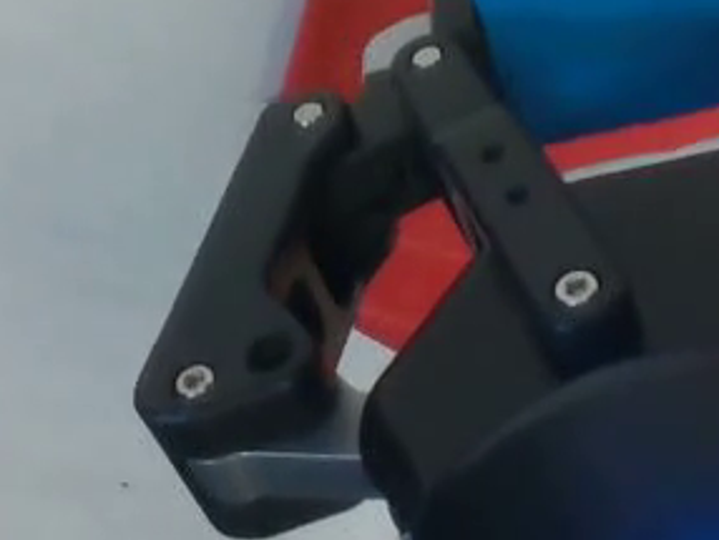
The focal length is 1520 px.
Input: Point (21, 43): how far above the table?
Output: ~0.0 cm
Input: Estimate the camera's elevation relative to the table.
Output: ~34.0 cm
